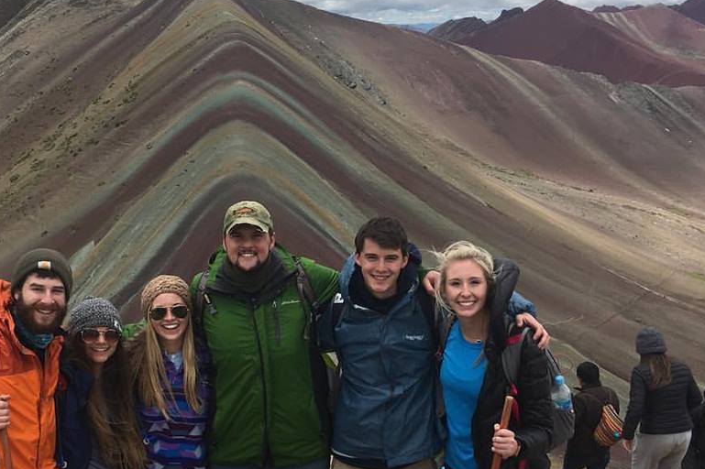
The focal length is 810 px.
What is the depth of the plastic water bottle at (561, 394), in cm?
368.9
